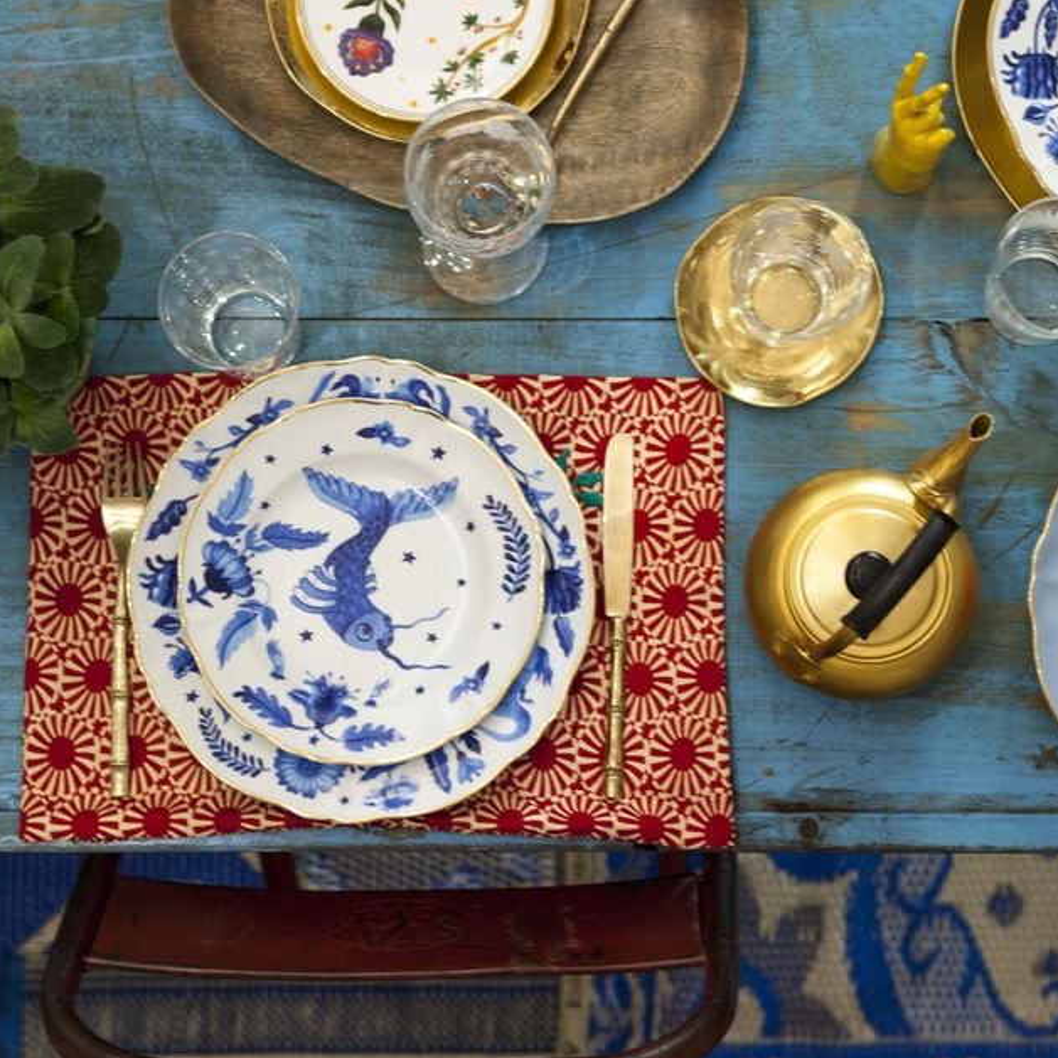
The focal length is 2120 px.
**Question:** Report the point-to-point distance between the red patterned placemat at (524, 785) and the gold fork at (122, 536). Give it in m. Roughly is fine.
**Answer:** About 0.3 m

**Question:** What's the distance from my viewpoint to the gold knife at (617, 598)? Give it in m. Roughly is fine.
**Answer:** About 1.3 m

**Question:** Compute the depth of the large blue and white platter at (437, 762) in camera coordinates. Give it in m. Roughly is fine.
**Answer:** About 1.3 m

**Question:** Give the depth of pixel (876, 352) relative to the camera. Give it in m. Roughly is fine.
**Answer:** About 1.4 m

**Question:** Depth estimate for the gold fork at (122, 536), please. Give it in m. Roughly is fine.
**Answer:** About 1.3 m

